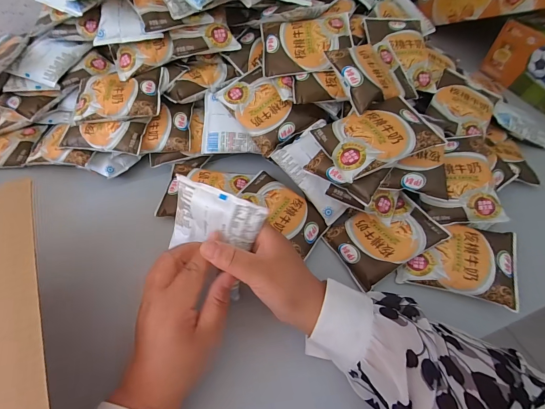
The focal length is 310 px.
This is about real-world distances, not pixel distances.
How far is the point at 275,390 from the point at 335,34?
46.9cm

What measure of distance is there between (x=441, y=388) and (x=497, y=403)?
0.044 m

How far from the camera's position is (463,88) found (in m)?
0.486

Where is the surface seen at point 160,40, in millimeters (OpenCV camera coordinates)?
(-168, -245, 453)

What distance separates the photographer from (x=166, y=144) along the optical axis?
17.72 inches

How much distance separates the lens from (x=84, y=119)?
42.6cm

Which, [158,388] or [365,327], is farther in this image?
[365,327]

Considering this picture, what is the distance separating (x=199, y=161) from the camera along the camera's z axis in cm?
48.3

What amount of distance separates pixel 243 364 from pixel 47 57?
0.536 metres

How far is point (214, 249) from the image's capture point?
0.274 metres

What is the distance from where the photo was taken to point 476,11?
2.167 feet

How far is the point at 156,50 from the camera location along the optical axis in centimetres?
45.7

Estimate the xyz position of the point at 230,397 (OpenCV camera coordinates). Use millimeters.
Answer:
(-46, 211, 334)

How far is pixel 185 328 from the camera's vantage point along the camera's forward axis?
0.256 meters

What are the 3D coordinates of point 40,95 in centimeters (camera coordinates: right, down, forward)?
(-37.9, -17.7, 48.8)

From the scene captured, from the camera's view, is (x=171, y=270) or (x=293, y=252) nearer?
(x=171, y=270)

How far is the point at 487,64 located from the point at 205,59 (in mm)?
609

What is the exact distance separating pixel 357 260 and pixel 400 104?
211 millimetres

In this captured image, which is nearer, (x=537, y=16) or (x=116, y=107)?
(x=116, y=107)

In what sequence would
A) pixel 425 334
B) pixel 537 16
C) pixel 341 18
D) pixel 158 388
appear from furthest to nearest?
pixel 537 16 > pixel 341 18 > pixel 425 334 > pixel 158 388

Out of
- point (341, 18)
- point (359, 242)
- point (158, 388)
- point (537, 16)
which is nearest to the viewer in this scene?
point (158, 388)

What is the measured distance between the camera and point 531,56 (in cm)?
60.6

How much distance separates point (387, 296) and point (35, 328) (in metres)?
0.310
